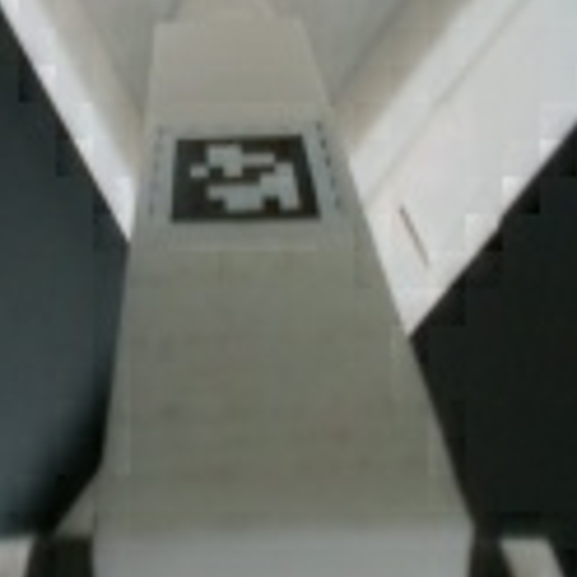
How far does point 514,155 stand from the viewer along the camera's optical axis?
16.4 cm

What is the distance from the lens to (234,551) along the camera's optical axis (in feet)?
0.21

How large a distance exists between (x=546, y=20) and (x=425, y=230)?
3.4cm

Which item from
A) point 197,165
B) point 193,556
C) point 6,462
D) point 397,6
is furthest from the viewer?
point 6,462

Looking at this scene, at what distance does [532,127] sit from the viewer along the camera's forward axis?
0.534 feet

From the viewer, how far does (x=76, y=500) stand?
0.678 ft

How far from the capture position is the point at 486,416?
0.21 meters

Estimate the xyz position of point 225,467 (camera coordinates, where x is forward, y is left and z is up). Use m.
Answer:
(0.069, 0.006, -0.009)

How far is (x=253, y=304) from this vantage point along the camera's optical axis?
0.277ft

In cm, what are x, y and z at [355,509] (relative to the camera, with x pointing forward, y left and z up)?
(6.7, -0.6, -1.1)

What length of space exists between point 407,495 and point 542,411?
0.517 ft

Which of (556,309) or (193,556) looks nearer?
(193,556)

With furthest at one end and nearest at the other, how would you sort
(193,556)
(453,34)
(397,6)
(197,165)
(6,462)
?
1. (6,462)
2. (397,6)
3. (453,34)
4. (197,165)
5. (193,556)

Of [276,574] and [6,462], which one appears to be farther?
[6,462]

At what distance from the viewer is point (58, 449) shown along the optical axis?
0.663 feet

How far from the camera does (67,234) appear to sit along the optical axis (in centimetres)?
18.8

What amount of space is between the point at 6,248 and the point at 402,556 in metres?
0.15

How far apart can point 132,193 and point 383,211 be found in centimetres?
5.5

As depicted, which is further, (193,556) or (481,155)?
(481,155)

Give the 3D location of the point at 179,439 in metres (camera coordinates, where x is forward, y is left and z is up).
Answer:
(0.070, 0.010, -0.008)

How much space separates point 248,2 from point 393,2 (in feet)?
0.12

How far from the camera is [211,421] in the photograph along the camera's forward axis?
7.2 cm

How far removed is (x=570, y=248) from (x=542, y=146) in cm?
4.6
